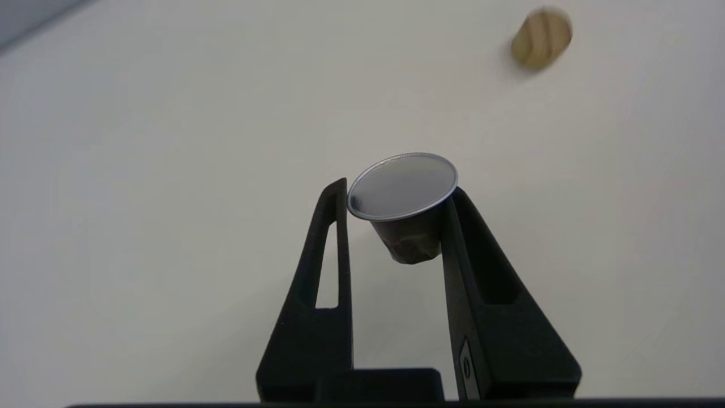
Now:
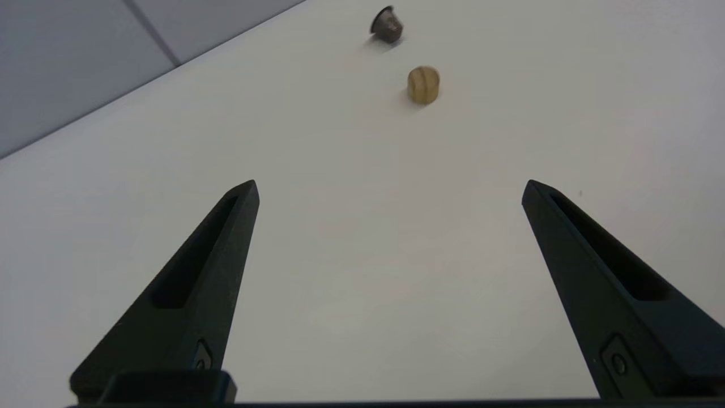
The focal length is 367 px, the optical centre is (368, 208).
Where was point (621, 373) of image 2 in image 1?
on the gripper
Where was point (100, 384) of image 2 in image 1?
on the gripper
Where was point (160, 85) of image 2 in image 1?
[114, 19]
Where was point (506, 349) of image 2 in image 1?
out of view
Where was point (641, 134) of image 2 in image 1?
out of view
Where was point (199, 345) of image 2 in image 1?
on the gripper
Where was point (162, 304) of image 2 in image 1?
on the gripper
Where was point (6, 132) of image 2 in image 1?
out of view
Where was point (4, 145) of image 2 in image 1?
out of view
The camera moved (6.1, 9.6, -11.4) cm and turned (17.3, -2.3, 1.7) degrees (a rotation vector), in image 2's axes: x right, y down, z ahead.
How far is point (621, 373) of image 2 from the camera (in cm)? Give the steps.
In image 1: it moves with the camera, so can't triangulate
Estimated depth ≈ 7.7 cm
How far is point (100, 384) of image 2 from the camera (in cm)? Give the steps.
In image 1: it moves with the camera, so can't triangulate
Estimated depth ≈ 5.9 cm
